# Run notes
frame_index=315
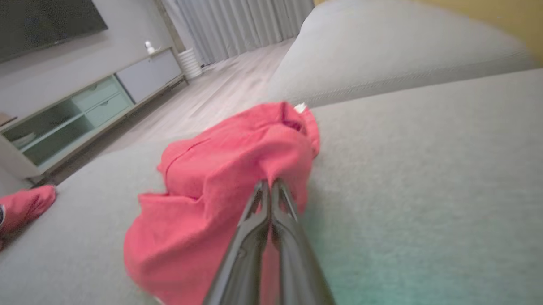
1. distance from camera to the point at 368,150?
The point at 368,150 sits 0.20 m from the camera.
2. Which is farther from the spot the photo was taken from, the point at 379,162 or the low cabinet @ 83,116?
Of the point at 379,162 and the low cabinet @ 83,116, the more remote from the camera is the low cabinet @ 83,116.
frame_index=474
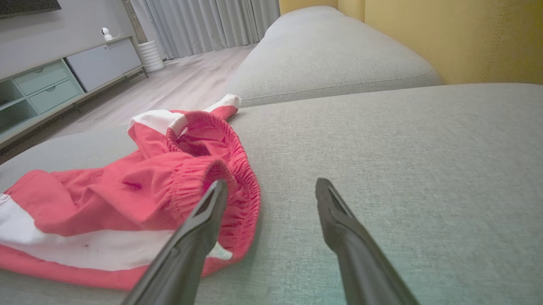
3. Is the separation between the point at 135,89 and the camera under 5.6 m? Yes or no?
yes
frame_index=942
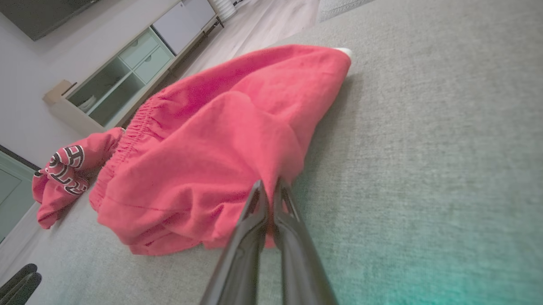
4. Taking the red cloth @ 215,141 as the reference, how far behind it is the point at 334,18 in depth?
Along the optical axis, the point at 334,18 is offset behind the red cloth @ 215,141 by 0.16 m.
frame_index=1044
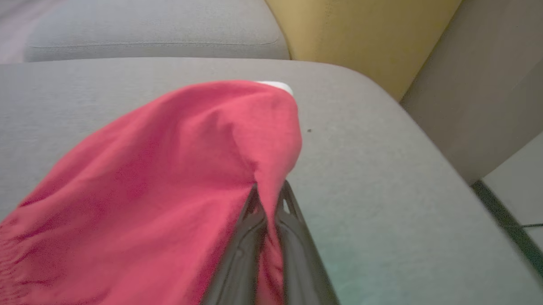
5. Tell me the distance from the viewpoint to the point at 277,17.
Along the camera's viewing axis, the point at 277,17 is 0.65 m out.
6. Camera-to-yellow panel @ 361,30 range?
The distance from the camera to the yellow panel @ 361,30 comes out to 0.45 m.
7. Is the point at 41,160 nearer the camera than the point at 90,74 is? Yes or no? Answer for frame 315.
yes
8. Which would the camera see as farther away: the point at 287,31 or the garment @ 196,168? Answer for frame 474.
Between the point at 287,31 and the garment @ 196,168, the greater distance from the camera belongs to the point at 287,31.
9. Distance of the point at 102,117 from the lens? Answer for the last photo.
The picture puts the point at 102,117 at a depth of 0.21 m.
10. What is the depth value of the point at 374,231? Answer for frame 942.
Relative to the camera, the point at 374,231 sits at a depth of 0.09 m.
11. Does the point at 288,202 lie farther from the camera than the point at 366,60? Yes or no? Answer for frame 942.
no
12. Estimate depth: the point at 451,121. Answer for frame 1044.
The estimated depth of the point at 451,121 from the camera is 0.53 m.
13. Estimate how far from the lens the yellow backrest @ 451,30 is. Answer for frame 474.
The z-distance from the camera to the yellow backrest @ 451,30 is 0.49 m.
